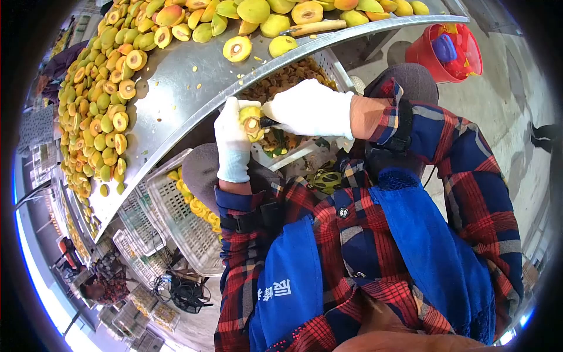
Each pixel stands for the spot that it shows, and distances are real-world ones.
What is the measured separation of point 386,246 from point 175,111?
51.1 cm

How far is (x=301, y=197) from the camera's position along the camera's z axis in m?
0.324

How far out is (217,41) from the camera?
0.301m

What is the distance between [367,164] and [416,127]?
16.2 cm

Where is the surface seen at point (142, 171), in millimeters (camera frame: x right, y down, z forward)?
(-420, -26, 387)

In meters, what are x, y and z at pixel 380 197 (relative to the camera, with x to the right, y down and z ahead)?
(0.109, 0.020, 0.197)

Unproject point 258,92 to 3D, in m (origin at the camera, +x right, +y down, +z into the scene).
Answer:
(-0.117, -0.327, 0.605)

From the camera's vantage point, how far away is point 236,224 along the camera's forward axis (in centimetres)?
30.4

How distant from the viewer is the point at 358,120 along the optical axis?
0.211 metres

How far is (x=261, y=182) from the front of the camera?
1.309ft

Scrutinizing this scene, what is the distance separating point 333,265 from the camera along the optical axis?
186 mm

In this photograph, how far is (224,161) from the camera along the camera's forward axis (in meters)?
0.272

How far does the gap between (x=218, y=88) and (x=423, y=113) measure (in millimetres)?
388

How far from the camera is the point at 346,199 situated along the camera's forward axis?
0.243 m

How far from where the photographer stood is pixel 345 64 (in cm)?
61.2

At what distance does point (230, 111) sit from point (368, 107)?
20.0 centimetres
